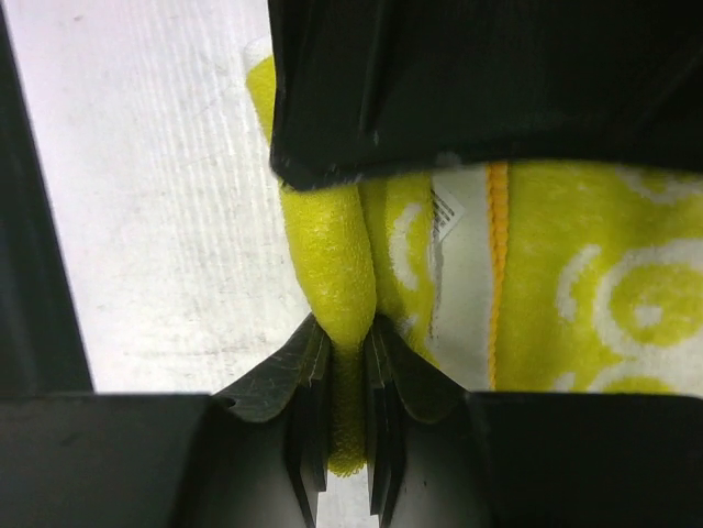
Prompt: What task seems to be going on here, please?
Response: Gripping or folding a towel

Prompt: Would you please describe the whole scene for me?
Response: A black gripper is pinching a fold of a yellow towel with white swirl patterns and an orange stitched edge. The towel rests on a pale, whitish surface, and a small white tag with dark marks is partly visible. Another dark object covers part of the towel at the top, and a dark area runs along the left side.

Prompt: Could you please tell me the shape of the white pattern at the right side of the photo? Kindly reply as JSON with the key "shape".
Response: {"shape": "curved, swirl-like"}

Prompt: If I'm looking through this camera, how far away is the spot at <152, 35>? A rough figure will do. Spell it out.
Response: One hundred sixty-six millimetres.

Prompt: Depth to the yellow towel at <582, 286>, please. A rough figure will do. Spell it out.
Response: One hundred thirty-two millimetres.

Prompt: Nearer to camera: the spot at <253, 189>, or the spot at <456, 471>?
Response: The spot at <456, 471>.

